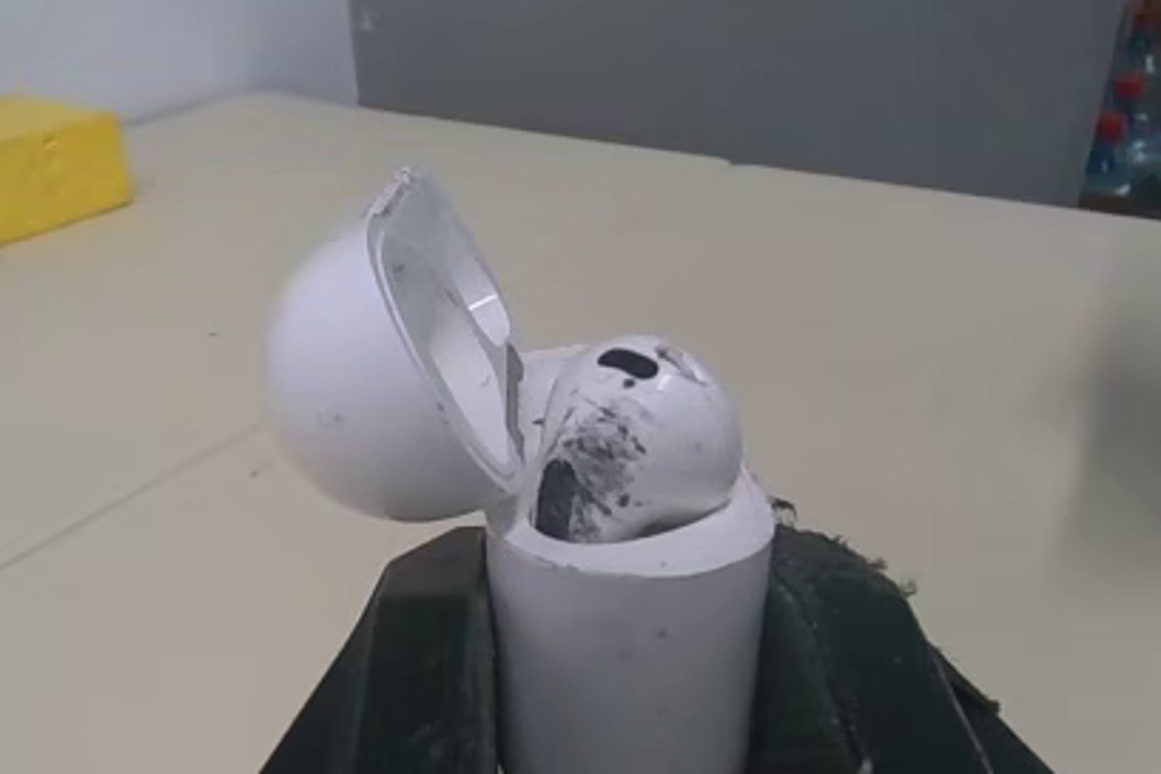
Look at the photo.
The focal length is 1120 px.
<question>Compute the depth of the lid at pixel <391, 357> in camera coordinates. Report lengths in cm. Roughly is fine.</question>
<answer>7</answer>
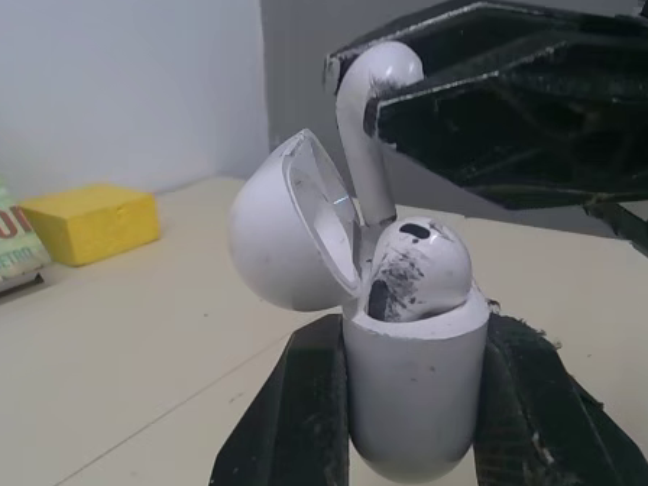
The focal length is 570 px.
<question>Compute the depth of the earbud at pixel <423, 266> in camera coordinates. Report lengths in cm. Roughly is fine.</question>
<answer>7</answer>
